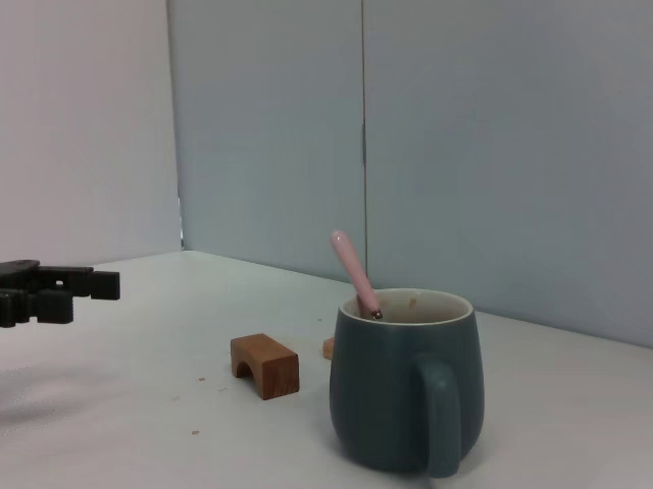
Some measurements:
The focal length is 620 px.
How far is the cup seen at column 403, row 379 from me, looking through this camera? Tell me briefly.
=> The cup seen at column 403, row 379 sits about 329 millimetres away.
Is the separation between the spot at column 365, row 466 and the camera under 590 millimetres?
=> yes
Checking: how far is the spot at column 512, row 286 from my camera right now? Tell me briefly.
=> Roughly 619 millimetres.
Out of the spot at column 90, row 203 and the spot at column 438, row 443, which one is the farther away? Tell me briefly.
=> The spot at column 90, row 203 is further.
